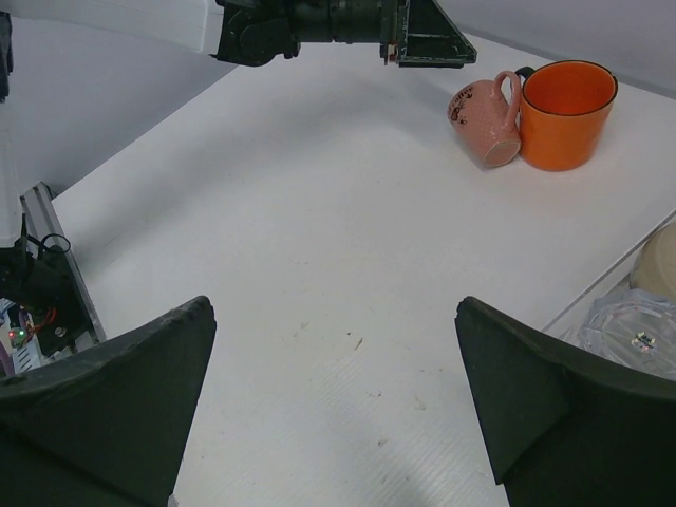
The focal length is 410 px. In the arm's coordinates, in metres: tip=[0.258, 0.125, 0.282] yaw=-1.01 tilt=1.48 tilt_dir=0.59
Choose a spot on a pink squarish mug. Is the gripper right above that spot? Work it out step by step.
Pink squarish mug: pixel (482, 116)
Spot straight below the gripper: (420, 439)
Error right in the picture ≈ 0.111 m
Error up in the picture ≈ 0.327 m
Picture right, in the arm's axes = (cos(yaw), sin(yaw)) = (cos(-1.01), sin(-1.01)) = (0.532, -0.847)
Picture up, in the arm's axes = (-sin(yaw), cos(yaw)) = (0.847, 0.532)
Move = error right * picture right + error up * picture up = 0.111 * (0.532, -0.847) + 0.327 * (0.847, 0.532) = (0.336, 0.080) m
Goal = tip + move = (0.258, 0.125) + (0.336, 0.080) = (0.594, 0.205) m
Length of the move = sqrt(0.336^2 + 0.080^2) = 0.345 m
Lined up (within 0.02 m)? 0.345 >= 0.02, so no
